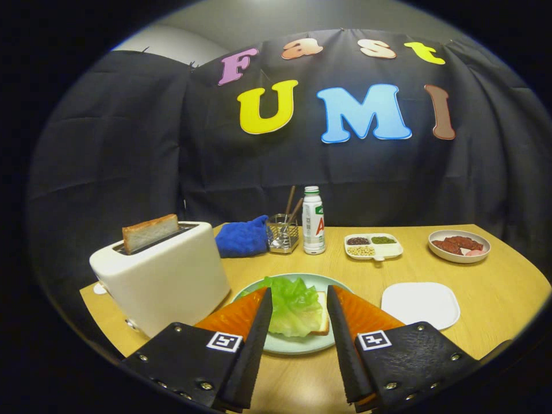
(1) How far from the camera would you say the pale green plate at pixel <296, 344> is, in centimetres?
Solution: About 19.0cm
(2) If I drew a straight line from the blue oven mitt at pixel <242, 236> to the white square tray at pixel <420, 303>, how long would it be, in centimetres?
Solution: About 50.0cm
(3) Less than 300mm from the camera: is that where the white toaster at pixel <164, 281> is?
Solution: Yes
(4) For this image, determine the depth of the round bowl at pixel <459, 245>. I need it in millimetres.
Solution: About 334mm
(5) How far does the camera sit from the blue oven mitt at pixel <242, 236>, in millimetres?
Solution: About 559mm
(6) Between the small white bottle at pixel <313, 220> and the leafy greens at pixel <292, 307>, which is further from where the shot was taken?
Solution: The small white bottle
